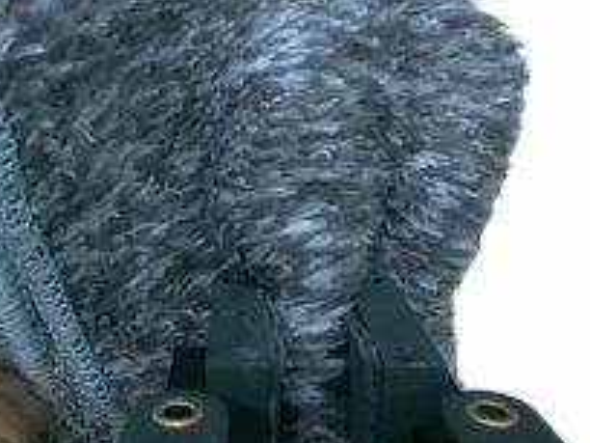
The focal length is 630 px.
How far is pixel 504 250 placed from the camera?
8.70 inches

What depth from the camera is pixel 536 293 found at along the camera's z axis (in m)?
0.214

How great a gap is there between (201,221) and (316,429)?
37 mm

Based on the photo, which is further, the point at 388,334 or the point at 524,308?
the point at 524,308

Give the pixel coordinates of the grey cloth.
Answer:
(238, 143)

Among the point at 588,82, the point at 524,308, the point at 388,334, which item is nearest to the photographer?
the point at 388,334

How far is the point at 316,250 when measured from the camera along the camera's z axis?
92 millimetres

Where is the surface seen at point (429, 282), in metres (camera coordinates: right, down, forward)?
(0.022, 0.010, 0.107)

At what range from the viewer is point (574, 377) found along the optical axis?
20.0 centimetres

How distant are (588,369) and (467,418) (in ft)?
0.503

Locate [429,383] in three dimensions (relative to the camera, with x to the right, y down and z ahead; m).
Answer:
(0.016, 0.020, 0.076)

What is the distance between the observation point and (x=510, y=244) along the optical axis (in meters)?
0.222

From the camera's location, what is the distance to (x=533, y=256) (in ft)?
0.724

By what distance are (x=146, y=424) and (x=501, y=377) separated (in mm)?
156

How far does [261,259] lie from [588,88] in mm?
213

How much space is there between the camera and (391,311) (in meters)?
0.089

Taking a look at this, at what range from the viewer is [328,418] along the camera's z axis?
87 millimetres
